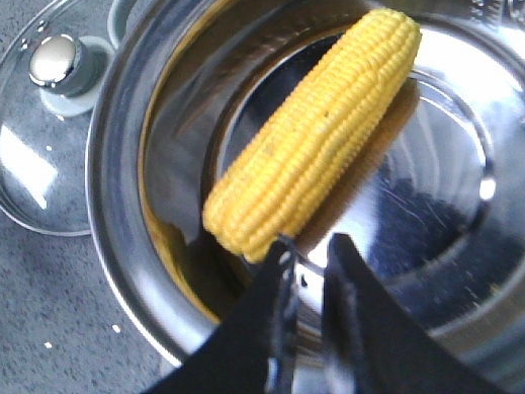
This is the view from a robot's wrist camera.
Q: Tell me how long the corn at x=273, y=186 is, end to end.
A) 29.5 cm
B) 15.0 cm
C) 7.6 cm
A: B)
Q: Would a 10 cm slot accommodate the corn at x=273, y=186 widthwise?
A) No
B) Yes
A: B)
